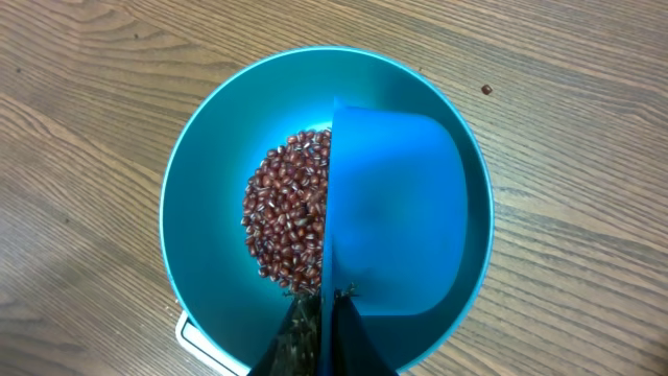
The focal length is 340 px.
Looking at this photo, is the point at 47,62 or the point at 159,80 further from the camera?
the point at 47,62

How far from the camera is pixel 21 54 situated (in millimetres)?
336

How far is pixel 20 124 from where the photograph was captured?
1.075 ft

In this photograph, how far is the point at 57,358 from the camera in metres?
0.30

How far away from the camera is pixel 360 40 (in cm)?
27.6

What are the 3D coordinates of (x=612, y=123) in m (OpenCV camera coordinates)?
(0.199, -0.044, 0.238)

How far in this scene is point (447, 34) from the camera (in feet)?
0.87

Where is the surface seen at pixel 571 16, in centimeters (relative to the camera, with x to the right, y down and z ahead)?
(17.9, -12.7, 25.0)

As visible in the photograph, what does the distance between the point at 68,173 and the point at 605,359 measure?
456 mm

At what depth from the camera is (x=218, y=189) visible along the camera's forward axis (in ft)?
0.69

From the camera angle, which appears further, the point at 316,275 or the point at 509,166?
the point at 509,166

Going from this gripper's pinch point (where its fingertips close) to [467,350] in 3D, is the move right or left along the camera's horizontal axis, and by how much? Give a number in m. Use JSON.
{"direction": "right", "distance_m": 0.097}

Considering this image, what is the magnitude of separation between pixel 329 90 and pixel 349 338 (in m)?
0.16

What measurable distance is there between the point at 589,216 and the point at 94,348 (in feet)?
1.34

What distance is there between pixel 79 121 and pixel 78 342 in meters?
0.20

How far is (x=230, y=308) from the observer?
19.0 centimetres

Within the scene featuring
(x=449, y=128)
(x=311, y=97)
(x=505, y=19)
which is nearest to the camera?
(x=449, y=128)

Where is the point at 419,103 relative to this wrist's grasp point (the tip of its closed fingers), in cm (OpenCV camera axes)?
(4.4, -7.6, 7.6)

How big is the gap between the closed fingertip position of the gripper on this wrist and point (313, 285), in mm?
124

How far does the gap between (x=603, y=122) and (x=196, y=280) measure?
0.29 meters

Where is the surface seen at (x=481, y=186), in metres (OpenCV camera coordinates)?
(0.068, 0.000, 0.152)

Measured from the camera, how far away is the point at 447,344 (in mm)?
242

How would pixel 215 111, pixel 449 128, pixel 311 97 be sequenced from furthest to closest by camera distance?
1. pixel 311 97
2. pixel 215 111
3. pixel 449 128

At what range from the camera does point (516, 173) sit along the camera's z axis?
0.25 metres

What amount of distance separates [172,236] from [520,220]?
9.02 inches

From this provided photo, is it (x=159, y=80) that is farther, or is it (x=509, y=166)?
(x=159, y=80)

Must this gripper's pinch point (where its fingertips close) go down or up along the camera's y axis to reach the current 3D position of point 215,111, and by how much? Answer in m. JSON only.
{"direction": "up", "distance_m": 0.076}
